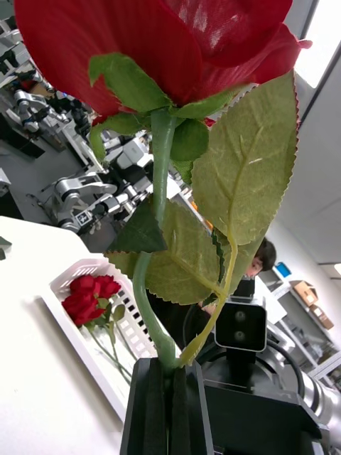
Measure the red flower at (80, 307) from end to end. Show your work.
Real size ≈ 6.0 cm
Opposite edges: (70, 315), (95, 298)
Size in pixels = √((95 - 70)² + (315 - 298)²) = 30 px
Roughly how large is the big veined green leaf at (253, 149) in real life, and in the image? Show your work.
Real size ≈ 5.8 cm
Opposite edges: (215, 226), (292, 72)
Size in pixels = √((292 - 215)² + (226 - 72)²) = 172 px
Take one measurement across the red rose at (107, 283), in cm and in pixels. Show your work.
Real size ≈ 5.7 cm
Opposite edges: (106, 275), (110, 296)
Size in pixels = √((110 - 106)² + (296 - 275)²) = 21 px
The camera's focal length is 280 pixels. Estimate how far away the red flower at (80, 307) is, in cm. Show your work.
Depth = focal length × real size / size in pixels = 280 × 6.0 / 30 = 56.0 cm
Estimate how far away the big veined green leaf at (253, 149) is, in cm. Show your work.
Depth = focal length × real size / size in pixels = 280 × 5.8 / 172 = 9.4 cm
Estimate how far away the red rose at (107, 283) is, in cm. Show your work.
Depth = focal length × real size / size in pixels = 280 × 5.7 / 21 = 76.0 cm
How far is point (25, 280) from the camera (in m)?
0.581
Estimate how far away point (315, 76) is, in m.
2.488
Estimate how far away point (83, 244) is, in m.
1.013
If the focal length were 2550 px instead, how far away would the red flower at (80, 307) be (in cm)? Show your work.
Depth = focal length × real size / size in pixels = 2550 × 6.0 / 30 = 510.0 cm
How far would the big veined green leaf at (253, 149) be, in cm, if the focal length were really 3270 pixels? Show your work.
Depth = focal length × real size / size in pixels = 3270 × 5.8 / 172 = 110.3 cm
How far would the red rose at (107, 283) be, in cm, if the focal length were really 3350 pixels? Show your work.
Depth = focal length × real size / size in pixels = 3350 × 5.7 / 21 = 909.3 cm
